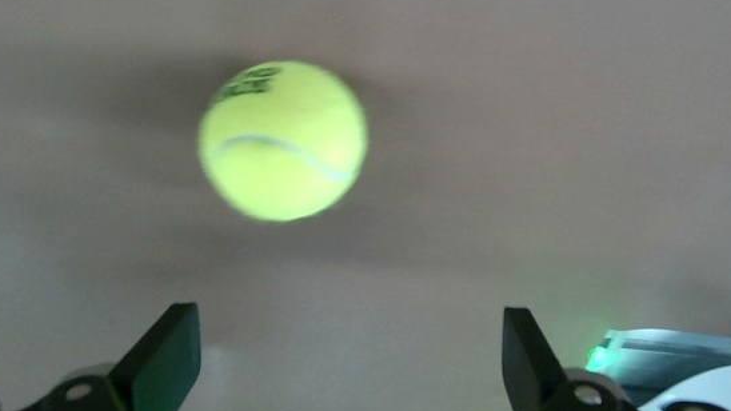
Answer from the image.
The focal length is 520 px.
the tennis ball left or right of hand: left
Up or down in image to aim the jaws at the tennis ball: up
the tennis ball offset from the gripper tips along pointing direction (meters): 0.04
